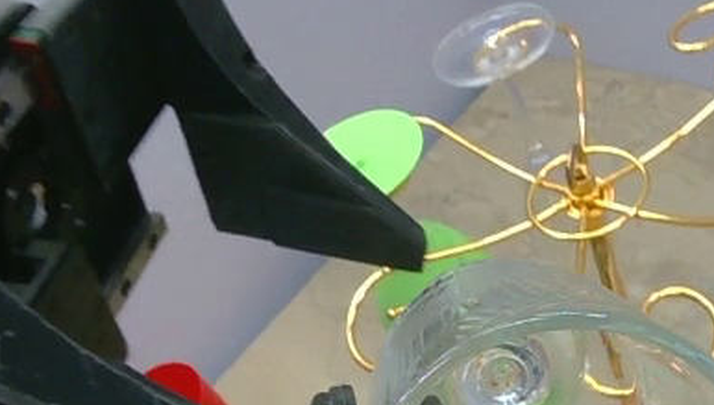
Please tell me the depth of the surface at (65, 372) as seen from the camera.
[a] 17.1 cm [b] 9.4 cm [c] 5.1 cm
[a]
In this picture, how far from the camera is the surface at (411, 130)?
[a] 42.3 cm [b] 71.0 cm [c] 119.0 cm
[a]
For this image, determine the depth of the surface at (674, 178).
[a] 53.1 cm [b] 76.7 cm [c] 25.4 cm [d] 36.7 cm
[b]
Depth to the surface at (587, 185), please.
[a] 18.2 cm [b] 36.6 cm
[b]
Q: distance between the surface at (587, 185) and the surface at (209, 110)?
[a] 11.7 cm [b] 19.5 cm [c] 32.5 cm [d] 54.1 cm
[b]
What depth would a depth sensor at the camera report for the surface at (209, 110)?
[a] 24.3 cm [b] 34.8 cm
[a]
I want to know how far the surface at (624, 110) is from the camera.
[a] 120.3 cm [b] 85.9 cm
[b]
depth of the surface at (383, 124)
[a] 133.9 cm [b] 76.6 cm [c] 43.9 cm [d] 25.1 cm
[c]
